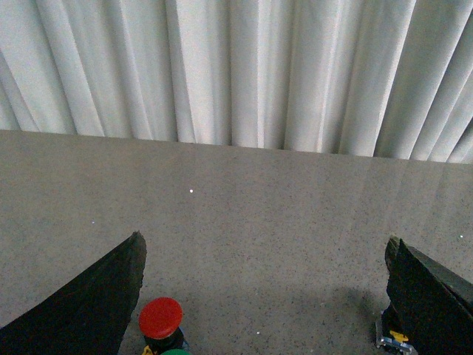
The true width of the red button at pixel (x=160, y=319) is 0.038 m.
The red button at pixel (x=160, y=319) sits 0.258 m from the camera.
